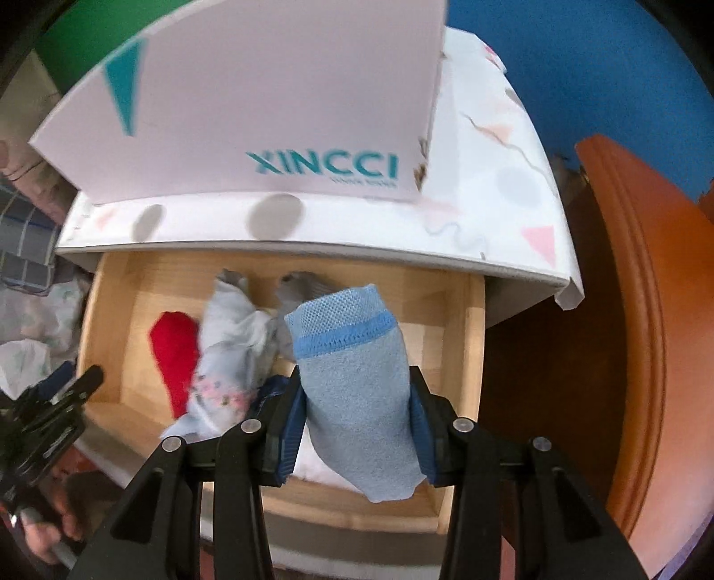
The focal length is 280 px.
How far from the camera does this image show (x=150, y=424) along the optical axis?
23.1 cm

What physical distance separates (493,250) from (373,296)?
78 millimetres

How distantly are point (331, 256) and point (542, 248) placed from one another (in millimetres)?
121

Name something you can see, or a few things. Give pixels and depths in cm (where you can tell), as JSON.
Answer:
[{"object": "brown wooden panel", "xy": [644, 312]}, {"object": "white box marked XINCCI", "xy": [268, 112], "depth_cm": 9.0}]

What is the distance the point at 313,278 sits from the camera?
26.2 centimetres

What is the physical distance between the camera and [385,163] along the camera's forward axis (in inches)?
4.51

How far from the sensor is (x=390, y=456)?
0.303 feet

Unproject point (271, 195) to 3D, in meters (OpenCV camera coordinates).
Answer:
(-0.049, -0.061, 0.147)

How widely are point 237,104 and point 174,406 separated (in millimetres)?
261

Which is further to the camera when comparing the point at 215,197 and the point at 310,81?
the point at 215,197

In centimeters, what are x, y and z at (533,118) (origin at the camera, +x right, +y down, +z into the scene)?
(32.8, -33.9, 35.1)

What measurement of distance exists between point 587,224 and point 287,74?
0.902 ft

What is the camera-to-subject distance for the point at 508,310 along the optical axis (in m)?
0.201

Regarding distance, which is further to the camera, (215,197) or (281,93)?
(215,197)

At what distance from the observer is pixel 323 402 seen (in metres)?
0.093

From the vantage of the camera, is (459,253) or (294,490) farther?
(294,490)

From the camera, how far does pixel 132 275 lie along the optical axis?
28.5 centimetres

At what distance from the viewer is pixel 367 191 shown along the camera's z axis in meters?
0.136
